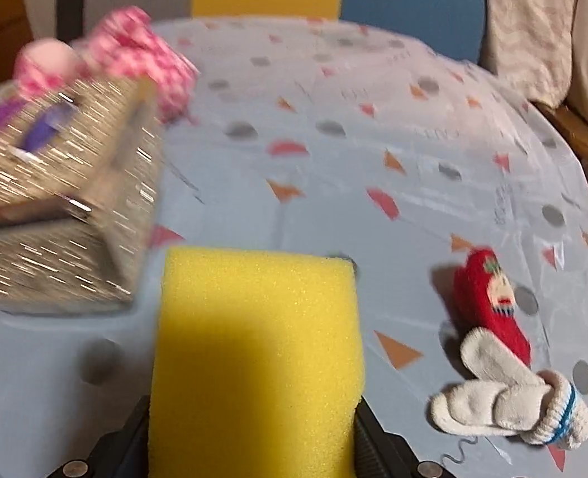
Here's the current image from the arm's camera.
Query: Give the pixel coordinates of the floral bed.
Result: I can't see the floral bed here.
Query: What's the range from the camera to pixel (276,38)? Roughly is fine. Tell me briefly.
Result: Relative to the camera, pixel (276,38) sits at a depth of 59 cm.
